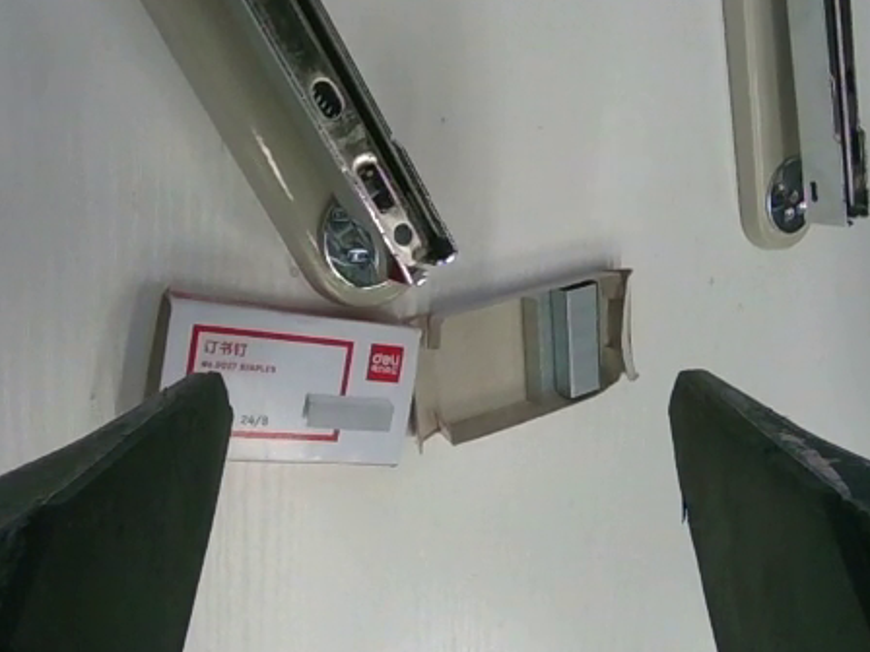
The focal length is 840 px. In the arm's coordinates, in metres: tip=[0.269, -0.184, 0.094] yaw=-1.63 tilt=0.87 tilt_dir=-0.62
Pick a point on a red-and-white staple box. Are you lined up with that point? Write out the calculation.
Red-and-white staple box: pixel (290, 379)
Spot straight below the gripper: (295, 315)
Error right in the picture ≈ -0.003 m
Error up in the picture ≈ -0.015 m
Picture right, in the arm's axes = (cos(yaw), sin(yaw)) = (cos(-1.63), sin(-1.63)) = (-0.059, -0.998)
Picture up, in the arm's axes = (-sin(yaw), cos(yaw)) = (0.998, -0.059)
Move = error right · picture right + error up · picture up = -0.003 · (-0.059, -0.998) + (-0.015) · (0.998, -0.059) = (-0.015, 0.004) m
New position = tip + move = (0.269, -0.184) + (-0.015, 0.004) = (0.254, -0.180) m
Length of the move = √((-0.015)² + 0.004²) = 0.016 m
Lined up (within 0.02 m)? 0.016 < 0.02, so yes
